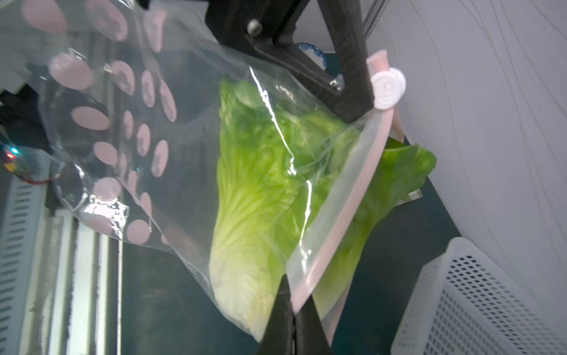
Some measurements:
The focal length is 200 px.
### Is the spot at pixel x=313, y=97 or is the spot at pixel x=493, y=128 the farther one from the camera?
spot at pixel x=493, y=128

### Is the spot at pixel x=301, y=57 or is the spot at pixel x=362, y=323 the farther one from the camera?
spot at pixel x=362, y=323

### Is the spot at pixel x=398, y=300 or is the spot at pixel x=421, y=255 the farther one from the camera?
spot at pixel x=421, y=255

